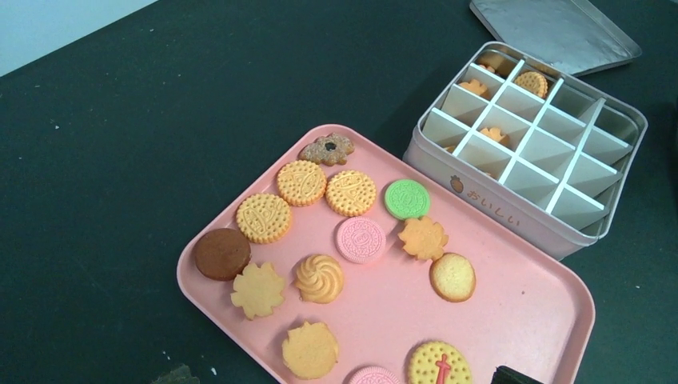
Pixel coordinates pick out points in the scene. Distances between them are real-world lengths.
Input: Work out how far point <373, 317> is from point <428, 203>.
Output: 11.7 cm
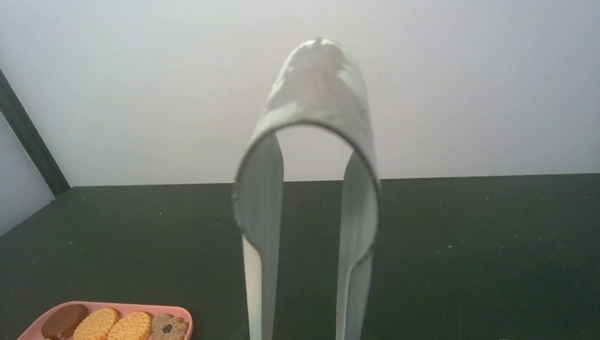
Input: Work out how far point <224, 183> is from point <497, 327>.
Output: 51.6 cm
